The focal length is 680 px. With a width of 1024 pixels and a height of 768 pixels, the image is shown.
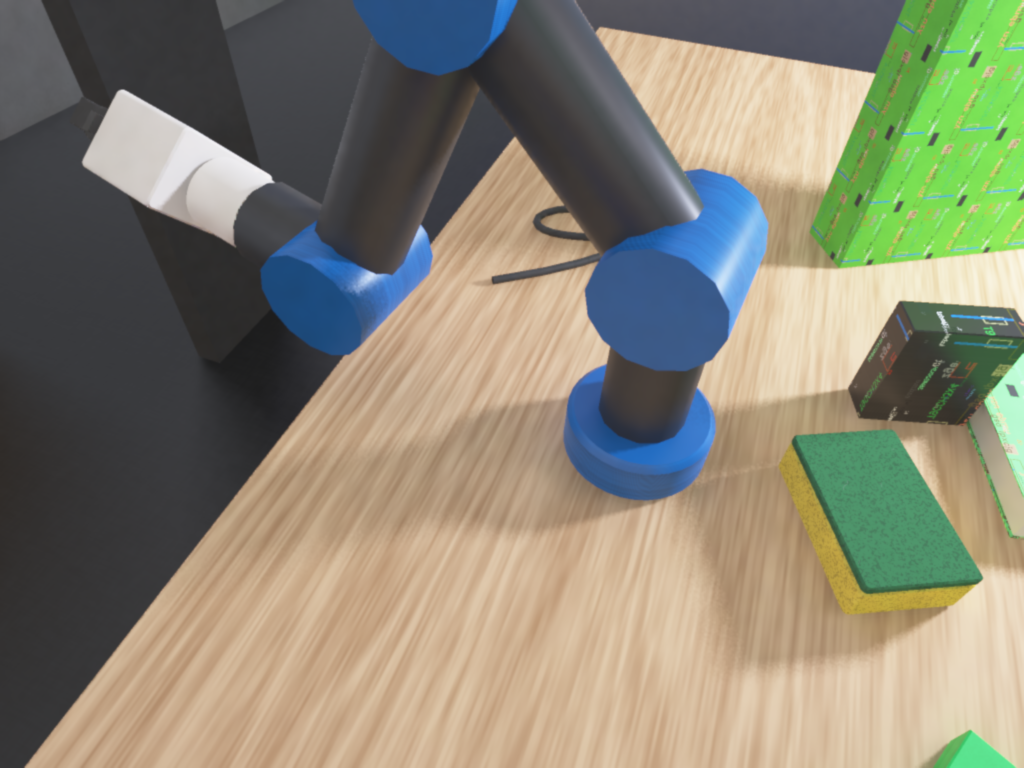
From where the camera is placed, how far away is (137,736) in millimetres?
320

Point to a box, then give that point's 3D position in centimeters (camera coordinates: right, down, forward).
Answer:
(936, 362), at (26.4, -1.3, 42.2)

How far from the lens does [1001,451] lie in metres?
0.427

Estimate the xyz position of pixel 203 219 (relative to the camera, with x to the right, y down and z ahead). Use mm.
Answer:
(-194, -103, 426)

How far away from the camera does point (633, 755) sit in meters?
0.320

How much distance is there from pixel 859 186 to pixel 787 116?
0.269 m

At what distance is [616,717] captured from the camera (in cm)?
33.2

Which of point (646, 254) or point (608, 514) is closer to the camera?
point (646, 254)

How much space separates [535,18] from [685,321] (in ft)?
0.467

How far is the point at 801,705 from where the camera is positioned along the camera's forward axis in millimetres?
338

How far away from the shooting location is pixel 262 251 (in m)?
0.405

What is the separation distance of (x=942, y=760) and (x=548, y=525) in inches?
8.59

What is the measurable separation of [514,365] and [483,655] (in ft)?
0.684

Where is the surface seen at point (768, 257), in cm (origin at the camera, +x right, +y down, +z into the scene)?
(22.1, -10.9, 58.6)

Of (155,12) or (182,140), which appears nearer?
(182,140)

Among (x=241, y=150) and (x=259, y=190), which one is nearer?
(x=259, y=190)

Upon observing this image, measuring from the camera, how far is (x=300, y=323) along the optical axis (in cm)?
40.4

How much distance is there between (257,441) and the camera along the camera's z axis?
134.8cm
